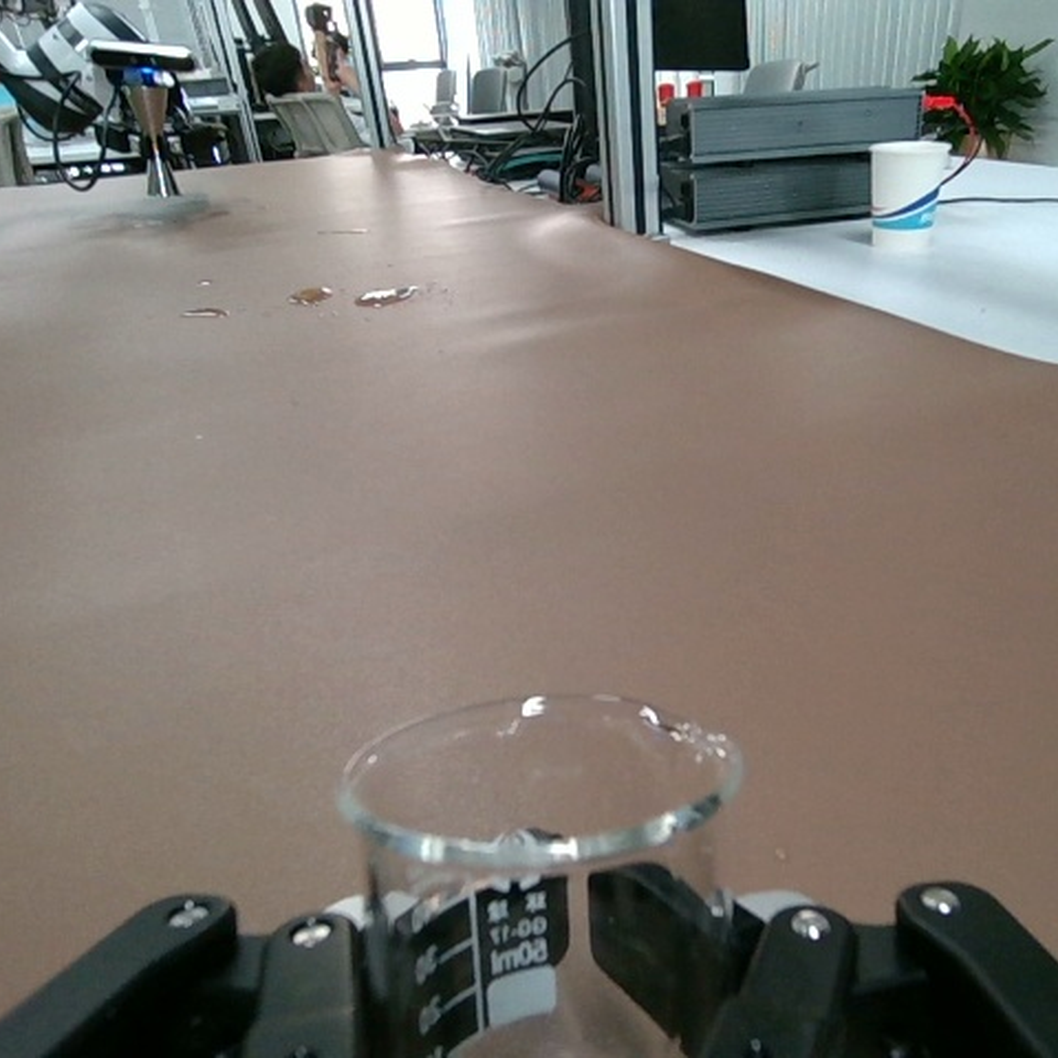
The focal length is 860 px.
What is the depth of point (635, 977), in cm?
10.4
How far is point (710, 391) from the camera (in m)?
0.449
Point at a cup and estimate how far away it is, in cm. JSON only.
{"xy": [554, 913], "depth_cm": 10.4}
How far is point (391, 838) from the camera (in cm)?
11.1
